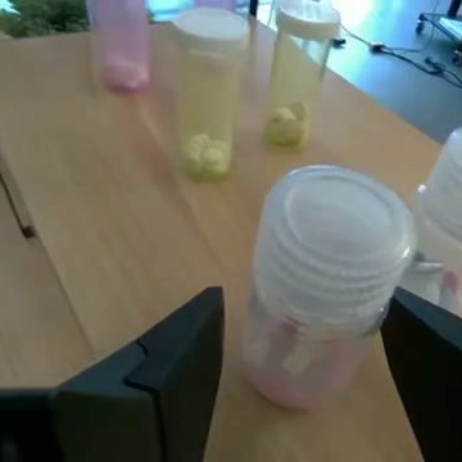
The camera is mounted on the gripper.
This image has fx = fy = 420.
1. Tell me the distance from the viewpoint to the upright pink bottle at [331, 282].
8.3 cm
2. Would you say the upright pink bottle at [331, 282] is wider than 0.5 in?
Yes
